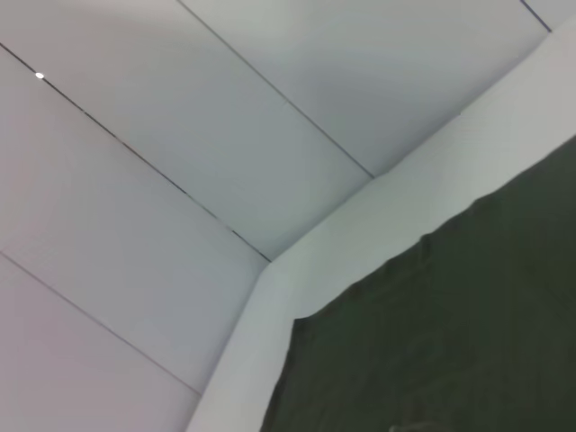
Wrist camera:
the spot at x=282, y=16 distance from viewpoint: 37 in
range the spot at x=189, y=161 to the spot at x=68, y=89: 12 in
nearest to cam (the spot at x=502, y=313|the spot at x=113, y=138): the spot at x=502, y=313
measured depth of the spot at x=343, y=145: 42 in
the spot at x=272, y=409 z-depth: 29 in
